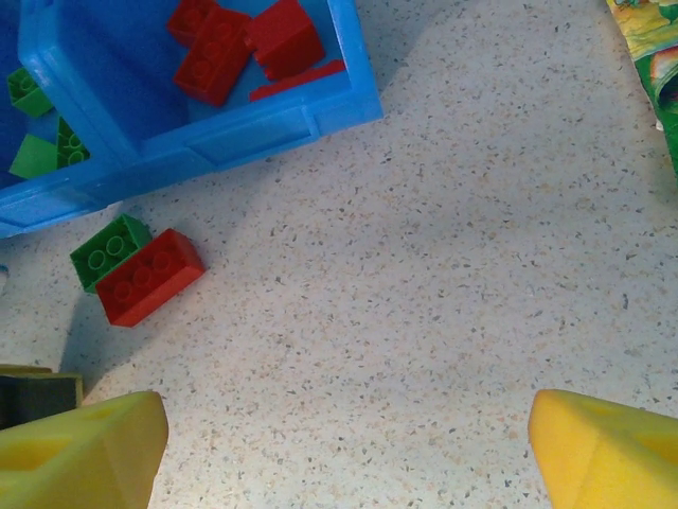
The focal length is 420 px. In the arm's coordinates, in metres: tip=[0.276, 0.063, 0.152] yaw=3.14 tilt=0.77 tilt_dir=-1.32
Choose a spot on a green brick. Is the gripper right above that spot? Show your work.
Green brick: pixel (36, 156)
Where the gripper would land: (408, 393)
Gap right in the image ≈ -0.255 m
Gap up in the image ≈ 0.165 m
Image right, in the arm's axes = (cos(yaw), sin(yaw)) = (cos(3.14), sin(3.14)) = (-1.000, 0.002)
Image up, in the arm's axes = (-sin(yaw), cos(yaw)) = (-0.002, -1.000)
Move = gap right × image right + gap up × image up = -0.255 × (-1.000, 0.002) + 0.165 × (-0.002, -1.000) = (0.255, -0.166) m
Target = tip + move = (0.276, 0.063) + (0.255, -0.166) = (0.531, -0.103) m
Distance to move = √(0.255² + (-0.166)²) = 0.304 m
Lined up (within 0.02 m)? 0.304 ≥ 0.02, so no
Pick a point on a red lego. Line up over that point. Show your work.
Red lego: pixel (159, 270)
Where the gripper would land: (408, 393)
Gap right in the image ≈ -0.149 m
Gap up in the image ≈ 0.074 m
Image right, in the arm's axes = (cos(yaw), sin(yaw)) = (cos(3.14), sin(3.14)) = (-1.000, 0.002)
Image up, in the arm's axes = (-sin(yaw), cos(yaw)) = (-0.002, -1.000)
Move = gap right × image right + gap up × image up = -0.149 × (-1.000, 0.002) + 0.074 × (-0.002, -1.000) = (0.149, -0.074) m
Target = tip + move = (0.276, 0.063) + (0.149, -0.074) = (0.425, -0.011) m
Distance to move = √(0.149² + (-0.074)²) = 0.166 m
Lined up already (within 0.02 m)? 0.166 ≥ 0.02, so no
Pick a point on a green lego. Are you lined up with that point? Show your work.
Green lego: pixel (125, 233)
Where the gripper would land: (408, 393)
Gap right in the image ≈ -0.183 m
Gap up in the image ≈ 0.104 m
Image right, in the arm's axes = (cos(yaw), sin(yaw)) = (cos(3.14), sin(3.14)) = (-1.000, 0.002)
Image up, in the arm's axes = (-sin(yaw), cos(yaw)) = (-0.002, -1.000)
Move = gap right × image right + gap up × image up = -0.183 × (-1.000, 0.002) + 0.104 × (-0.002, -1.000) = (0.183, -0.104) m
Target = tip + move = (0.276, 0.063) + (0.183, -0.104) = (0.459, -0.041) m
Distance to move = √(0.183² + (-0.104)²) = 0.210 m
Lined up (within 0.02 m)? 0.210 ≥ 0.02, so no
